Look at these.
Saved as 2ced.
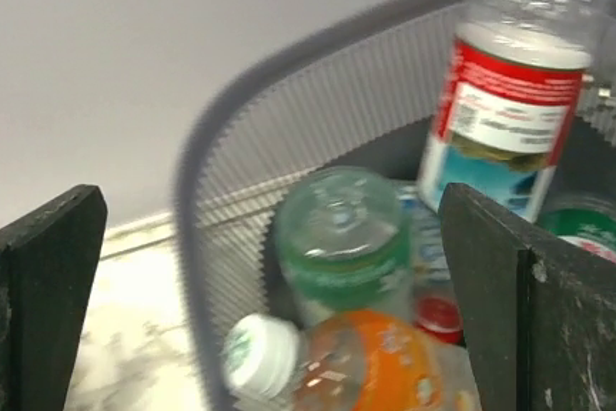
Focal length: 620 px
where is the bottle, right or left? right
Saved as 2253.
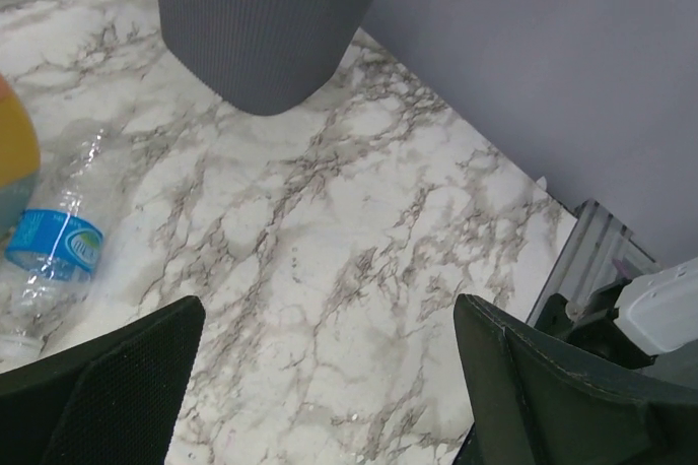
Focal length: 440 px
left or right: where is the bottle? left
